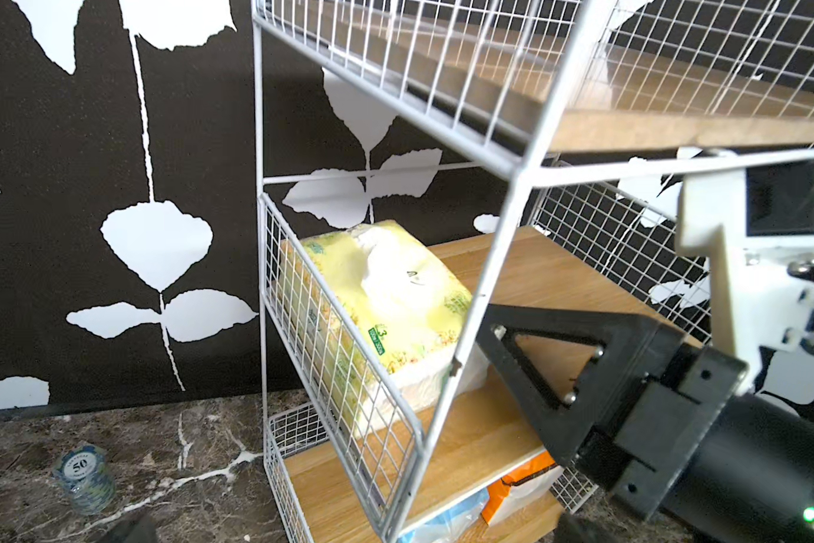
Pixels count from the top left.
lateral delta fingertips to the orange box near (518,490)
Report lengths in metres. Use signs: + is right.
0.154
